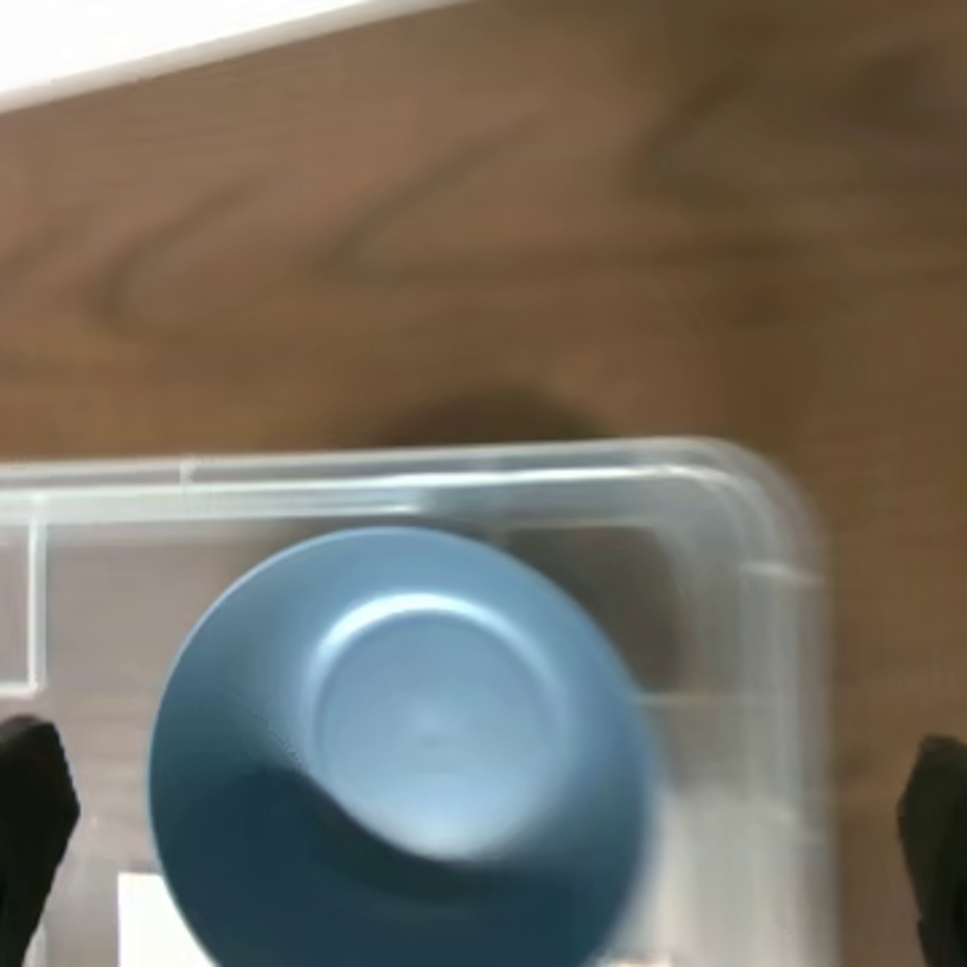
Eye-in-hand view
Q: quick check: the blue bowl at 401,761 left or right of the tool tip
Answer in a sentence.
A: Relative to the gripper, the blue bowl at 401,761 is on the left.
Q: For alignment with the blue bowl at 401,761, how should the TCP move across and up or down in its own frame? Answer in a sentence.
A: To line the gripper up with the blue bowl at 401,761 in its own frame, it should move 0.028 m left and 0.164 m down.
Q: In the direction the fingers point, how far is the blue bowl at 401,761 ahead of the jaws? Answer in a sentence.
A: For the fingertips to be even with the blue bowl at 401,761, the arm must advance 0.185 m.
